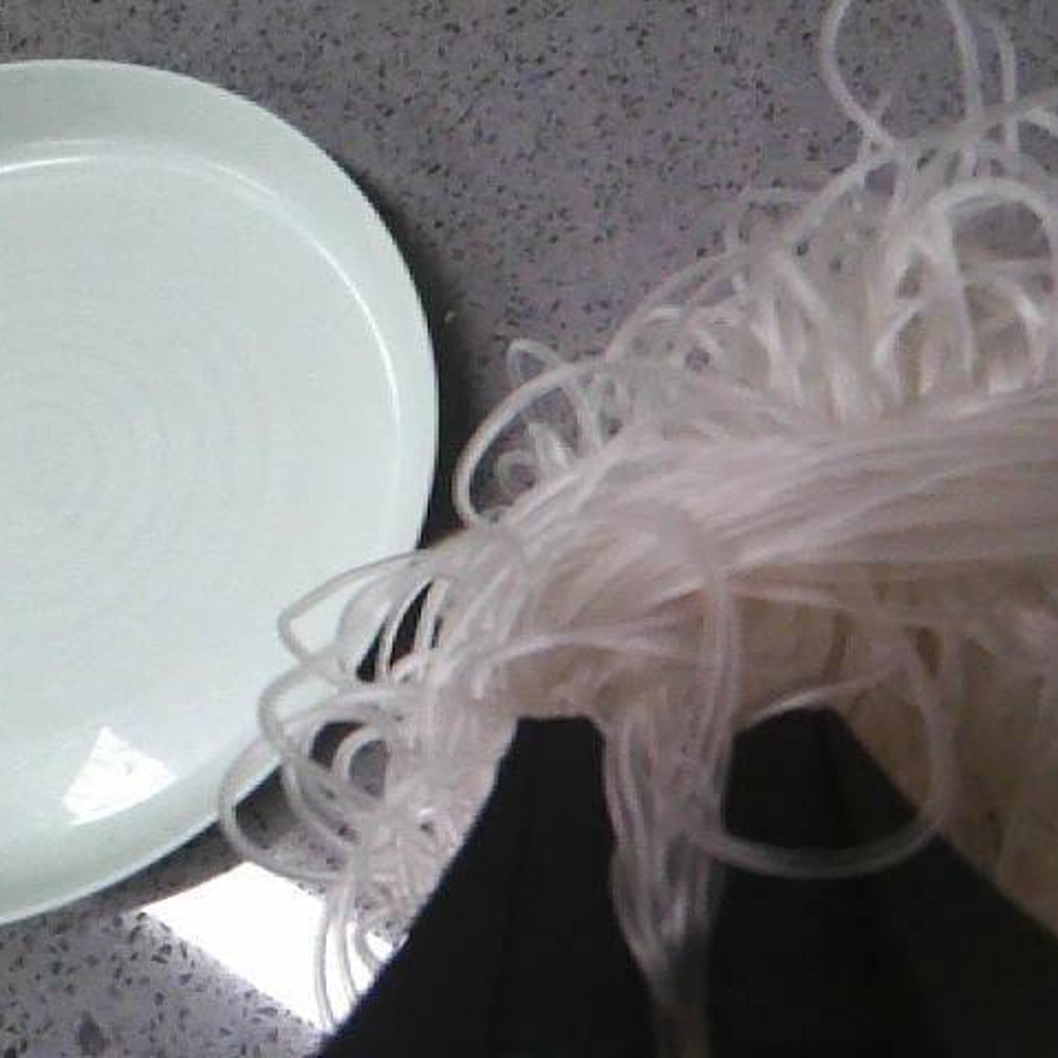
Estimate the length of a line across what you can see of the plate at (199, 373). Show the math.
Physical span ~ 15.8 cm
Opposite edges: (196, 82), (196, 832)
Span in pixels = 832 - 82 = 750 px
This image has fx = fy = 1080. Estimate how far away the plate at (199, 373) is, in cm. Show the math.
Depth = focal length * physical span / span in pixels = 1080 * 15.8 / 750 = 22.8 cm
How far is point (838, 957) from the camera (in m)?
0.08
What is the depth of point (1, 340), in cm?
24.1
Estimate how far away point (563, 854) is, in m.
0.09
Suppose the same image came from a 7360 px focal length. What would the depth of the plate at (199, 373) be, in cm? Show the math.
Depth = focal length * physical span / span in pixels = 7360 * 15.8 / 750 = 155.1 cm
